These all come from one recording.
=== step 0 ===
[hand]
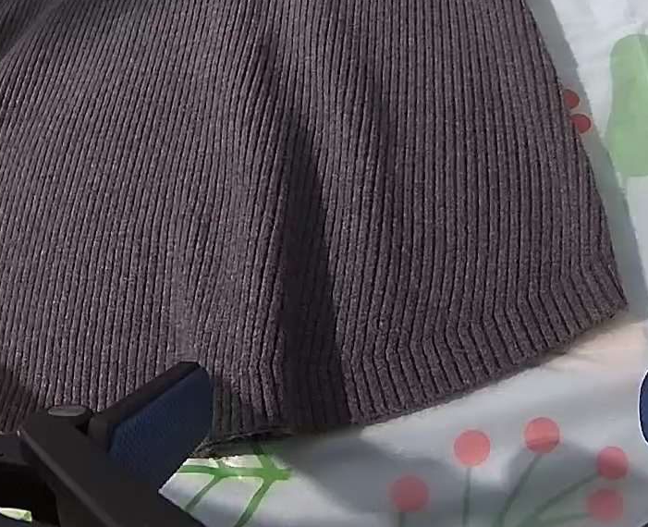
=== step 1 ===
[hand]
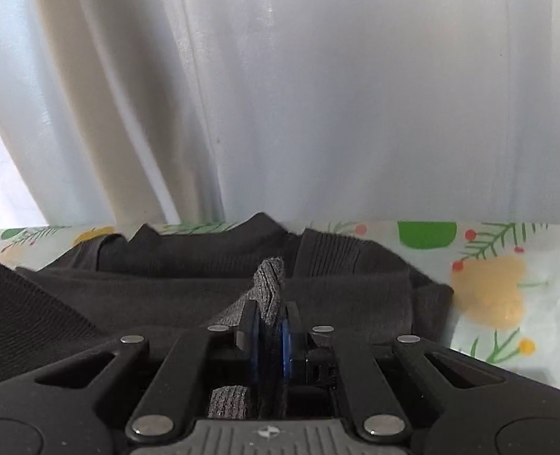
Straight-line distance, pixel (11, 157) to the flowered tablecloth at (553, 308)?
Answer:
0.694 m
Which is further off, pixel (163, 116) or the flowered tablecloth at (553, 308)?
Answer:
Pixel (163, 116) is further away.
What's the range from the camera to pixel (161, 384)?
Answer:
0.068 m.
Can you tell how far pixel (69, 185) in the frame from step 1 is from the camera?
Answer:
Its depth is about 0.499 m.
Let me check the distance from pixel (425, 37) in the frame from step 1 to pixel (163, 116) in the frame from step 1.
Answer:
Somewhere around 0.290 m.
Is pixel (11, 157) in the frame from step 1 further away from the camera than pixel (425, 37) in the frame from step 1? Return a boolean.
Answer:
True
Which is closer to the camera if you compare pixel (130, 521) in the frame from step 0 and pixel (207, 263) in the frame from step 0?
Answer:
Pixel (130, 521) in the frame from step 0 is nearer the lens.
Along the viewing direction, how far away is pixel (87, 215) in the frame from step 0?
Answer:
0.278 m, roughly.
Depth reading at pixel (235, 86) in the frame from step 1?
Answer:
It's about 0.385 m away.
